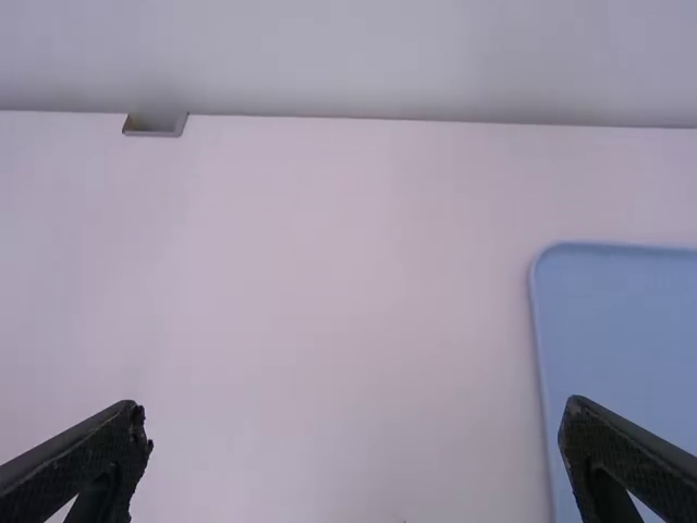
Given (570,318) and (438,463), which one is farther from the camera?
(570,318)

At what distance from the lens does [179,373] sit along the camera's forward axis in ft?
1.041

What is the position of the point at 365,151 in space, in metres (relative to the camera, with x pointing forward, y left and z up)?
(0.407, -0.015, 0.109)

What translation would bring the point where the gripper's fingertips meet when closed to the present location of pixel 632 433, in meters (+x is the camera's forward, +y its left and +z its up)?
(-0.022, -0.048, 0.006)

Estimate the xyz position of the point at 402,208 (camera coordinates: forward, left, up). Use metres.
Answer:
(0.376, -0.046, 0.051)

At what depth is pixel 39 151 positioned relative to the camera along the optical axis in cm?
42.2

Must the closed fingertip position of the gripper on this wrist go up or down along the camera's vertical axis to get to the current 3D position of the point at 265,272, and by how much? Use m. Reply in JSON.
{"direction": "up", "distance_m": 0.030}

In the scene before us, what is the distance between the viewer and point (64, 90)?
455mm

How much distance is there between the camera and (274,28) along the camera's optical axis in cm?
37.4

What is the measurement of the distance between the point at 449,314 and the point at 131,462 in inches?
10.63

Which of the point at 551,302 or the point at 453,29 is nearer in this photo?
the point at 551,302

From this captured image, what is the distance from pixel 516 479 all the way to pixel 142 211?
14.50 inches

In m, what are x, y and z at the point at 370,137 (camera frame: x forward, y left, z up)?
(0.415, -0.020, 0.125)

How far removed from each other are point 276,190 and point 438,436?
0.246 m

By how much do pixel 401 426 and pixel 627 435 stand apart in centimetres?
23.7

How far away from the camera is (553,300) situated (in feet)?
1.083

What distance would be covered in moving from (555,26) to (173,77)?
0.358 metres

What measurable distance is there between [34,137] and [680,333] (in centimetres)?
60.8

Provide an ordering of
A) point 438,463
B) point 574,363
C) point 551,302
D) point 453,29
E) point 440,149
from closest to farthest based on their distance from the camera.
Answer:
point 438,463 < point 574,363 < point 551,302 < point 453,29 < point 440,149

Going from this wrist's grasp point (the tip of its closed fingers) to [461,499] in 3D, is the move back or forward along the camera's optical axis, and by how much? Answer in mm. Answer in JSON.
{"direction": "forward", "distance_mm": 178}

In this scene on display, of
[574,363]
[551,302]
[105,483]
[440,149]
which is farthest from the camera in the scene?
[440,149]

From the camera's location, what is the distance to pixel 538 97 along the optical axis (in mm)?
412

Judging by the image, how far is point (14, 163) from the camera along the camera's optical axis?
41.7cm

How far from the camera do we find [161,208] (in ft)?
1.266

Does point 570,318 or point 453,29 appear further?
point 453,29

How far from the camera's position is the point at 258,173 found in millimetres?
400

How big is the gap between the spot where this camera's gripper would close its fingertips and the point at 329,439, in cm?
21.6
